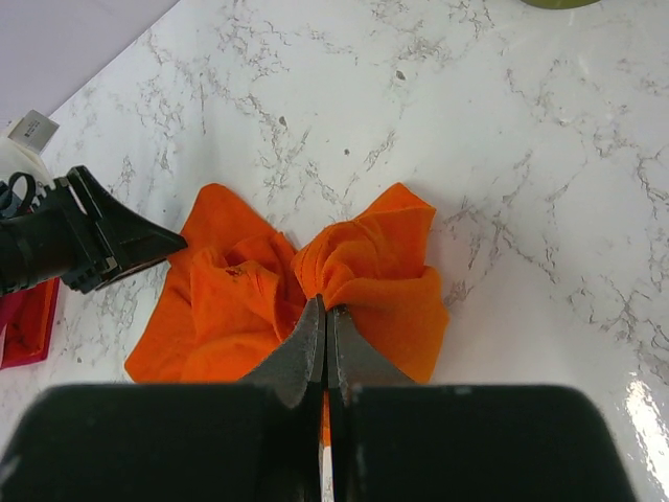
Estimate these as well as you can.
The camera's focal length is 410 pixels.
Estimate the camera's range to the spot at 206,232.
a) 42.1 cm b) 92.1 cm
a) 42.1 cm
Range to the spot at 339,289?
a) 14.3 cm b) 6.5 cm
a) 14.3 cm
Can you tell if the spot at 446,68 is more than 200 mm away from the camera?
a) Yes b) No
a) Yes
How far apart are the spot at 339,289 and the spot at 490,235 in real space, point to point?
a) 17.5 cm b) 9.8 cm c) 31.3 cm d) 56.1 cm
a) 17.5 cm
